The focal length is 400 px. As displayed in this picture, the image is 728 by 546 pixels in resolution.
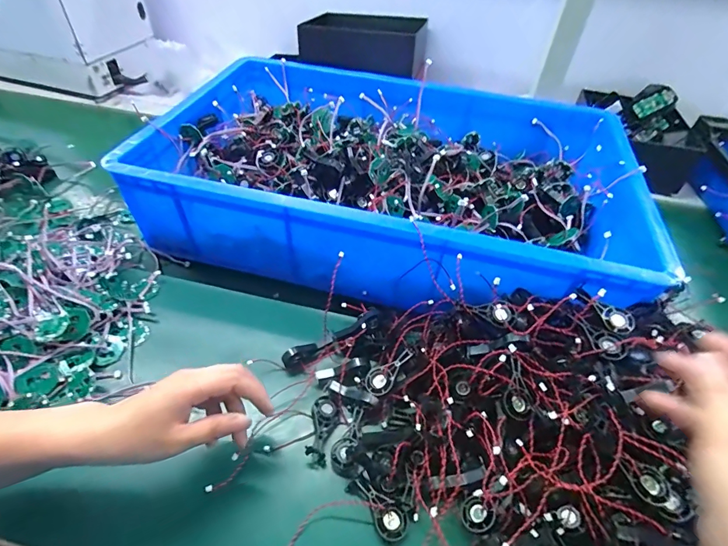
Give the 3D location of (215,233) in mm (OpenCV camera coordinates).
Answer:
(-198, -53, 531)

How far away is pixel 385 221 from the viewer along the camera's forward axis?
429 mm

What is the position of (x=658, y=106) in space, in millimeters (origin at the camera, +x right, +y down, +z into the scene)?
(554, -313, 750)

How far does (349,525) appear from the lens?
0.352m

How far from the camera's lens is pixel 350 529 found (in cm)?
35.1

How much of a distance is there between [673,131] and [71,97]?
120.9cm

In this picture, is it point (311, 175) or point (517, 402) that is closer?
point (517, 402)

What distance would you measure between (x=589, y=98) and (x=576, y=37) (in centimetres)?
26.2

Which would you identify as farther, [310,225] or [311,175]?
[311,175]

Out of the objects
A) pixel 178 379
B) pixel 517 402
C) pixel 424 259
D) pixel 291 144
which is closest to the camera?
pixel 178 379

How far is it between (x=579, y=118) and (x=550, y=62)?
0.100 metres

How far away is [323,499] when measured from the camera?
14.53 inches

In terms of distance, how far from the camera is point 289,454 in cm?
39.4

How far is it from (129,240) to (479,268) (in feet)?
1.525

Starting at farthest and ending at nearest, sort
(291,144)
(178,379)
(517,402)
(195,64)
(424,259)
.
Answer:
(195,64) → (291,144) → (424,259) → (517,402) → (178,379)

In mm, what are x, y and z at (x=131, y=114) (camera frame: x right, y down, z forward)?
(-506, -345, 869)

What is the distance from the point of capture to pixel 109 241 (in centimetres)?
54.5

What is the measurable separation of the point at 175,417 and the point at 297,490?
0.148m

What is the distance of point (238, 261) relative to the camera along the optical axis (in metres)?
0.567

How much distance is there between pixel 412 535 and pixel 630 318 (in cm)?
29.1

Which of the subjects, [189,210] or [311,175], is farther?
[311,175]

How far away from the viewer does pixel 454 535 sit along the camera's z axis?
0.354 meters

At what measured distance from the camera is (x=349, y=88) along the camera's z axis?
0.700m
